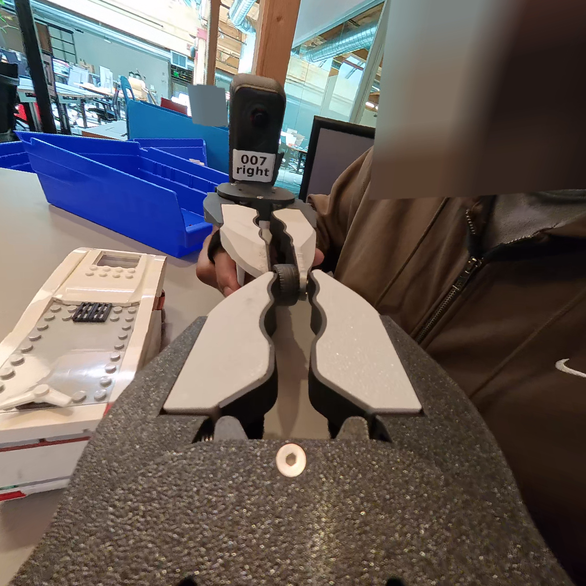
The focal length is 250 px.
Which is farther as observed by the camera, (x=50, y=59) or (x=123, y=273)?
(x=50, y=59)

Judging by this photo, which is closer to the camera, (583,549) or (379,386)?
(379,386)

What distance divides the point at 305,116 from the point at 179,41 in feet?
9.944

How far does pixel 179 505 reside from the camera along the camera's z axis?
43 millimetres

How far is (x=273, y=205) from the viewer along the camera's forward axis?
0.707ft

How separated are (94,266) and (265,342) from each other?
0.573ft

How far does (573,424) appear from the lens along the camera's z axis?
0.173 m

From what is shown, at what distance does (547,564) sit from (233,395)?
6.5 cm

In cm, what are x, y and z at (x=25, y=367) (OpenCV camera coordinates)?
(-13.0, 3.6, 12.0)

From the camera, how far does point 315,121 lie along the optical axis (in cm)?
72.7

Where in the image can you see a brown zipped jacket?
(444, 285)

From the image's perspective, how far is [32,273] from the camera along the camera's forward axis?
0.275 meters

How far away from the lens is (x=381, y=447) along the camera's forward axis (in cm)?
5.2

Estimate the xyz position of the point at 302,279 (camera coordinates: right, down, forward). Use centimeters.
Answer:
(0.5, -0.7, 13.4)

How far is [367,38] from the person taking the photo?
10.772 feet

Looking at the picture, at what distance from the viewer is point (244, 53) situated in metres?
4.931

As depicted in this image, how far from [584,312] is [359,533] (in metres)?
0.234

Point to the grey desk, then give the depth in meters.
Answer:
(25,238), 0.323 meters

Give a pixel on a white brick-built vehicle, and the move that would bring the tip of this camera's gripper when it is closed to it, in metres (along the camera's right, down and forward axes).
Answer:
(79,333), offset (-0.123, 0.033, -0.001)

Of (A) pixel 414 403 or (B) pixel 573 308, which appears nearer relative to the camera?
(A) pixel 414 403

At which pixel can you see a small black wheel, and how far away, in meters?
(287, 285), 0.130 meters
